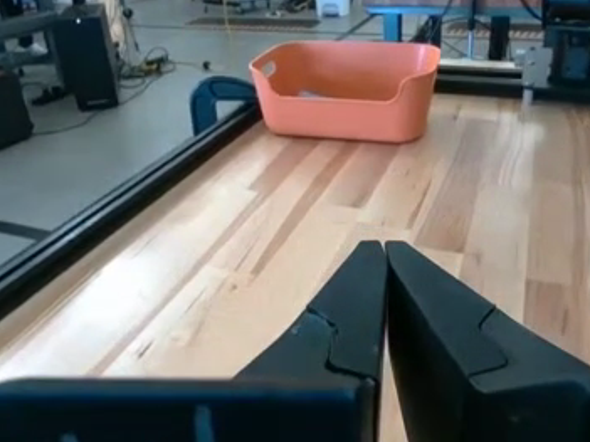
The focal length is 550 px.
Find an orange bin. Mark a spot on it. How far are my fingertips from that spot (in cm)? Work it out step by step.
Where the fingertips would meet: at (387, 268), depth ~ 11.0 cm
Orange bin: at (350, 76), depth ~ 69.0 cm
Forward = object depth - fingertip depth = 69.0 - 11.0 = 58.0 cm
Right of the fingertips ~ 0.7 cm
Down from the fingertips ~ -14.1 cm
Total distance = sqrt(forward**2 + right**2 + down**2) = sqrt(58.0**2 + 0.7**2 + (-14.1)**2) = 59.7 cm
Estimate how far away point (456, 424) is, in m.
0.064
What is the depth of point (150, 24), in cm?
507.8
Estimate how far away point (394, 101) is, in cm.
55.6
